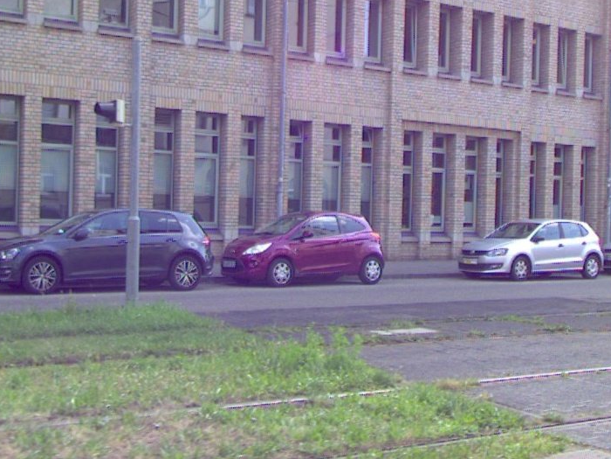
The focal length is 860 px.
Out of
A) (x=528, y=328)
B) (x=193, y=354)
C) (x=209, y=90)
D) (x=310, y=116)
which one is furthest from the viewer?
(x=310, y=116)

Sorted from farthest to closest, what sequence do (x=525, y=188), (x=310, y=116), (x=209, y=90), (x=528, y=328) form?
1. (x=525, y=188)
2. (x=310, y=116)
3. (x=209, y=90)
4. (x=528, y=328)

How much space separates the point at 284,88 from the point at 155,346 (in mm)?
14724

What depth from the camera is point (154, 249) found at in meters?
15.3

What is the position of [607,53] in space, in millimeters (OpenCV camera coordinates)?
(9779, -5489, 28467)

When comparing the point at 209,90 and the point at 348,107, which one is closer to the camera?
the point at 209,90

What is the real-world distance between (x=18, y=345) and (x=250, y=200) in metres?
14.2

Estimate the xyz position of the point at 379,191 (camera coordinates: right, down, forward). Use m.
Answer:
(2.02, -1.01, 23.92)

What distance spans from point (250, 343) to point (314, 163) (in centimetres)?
1471

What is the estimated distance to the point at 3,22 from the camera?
18.2 meters

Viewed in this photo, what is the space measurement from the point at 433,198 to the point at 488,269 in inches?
216

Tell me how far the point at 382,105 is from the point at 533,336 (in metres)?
14.5

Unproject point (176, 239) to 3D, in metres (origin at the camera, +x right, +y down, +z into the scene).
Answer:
(-2.36, 0.17, 15.52)

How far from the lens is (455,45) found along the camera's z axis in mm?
25166

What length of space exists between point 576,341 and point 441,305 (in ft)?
11.1

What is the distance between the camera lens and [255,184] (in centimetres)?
2184

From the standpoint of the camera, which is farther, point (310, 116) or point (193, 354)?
point (310, 116)

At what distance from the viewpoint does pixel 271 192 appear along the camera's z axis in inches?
861

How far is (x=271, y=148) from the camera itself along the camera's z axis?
21834 mm

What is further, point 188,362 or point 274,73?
point 274,73

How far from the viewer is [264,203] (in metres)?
21.9

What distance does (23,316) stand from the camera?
9.57 meters

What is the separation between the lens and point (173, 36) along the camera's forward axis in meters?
20.3
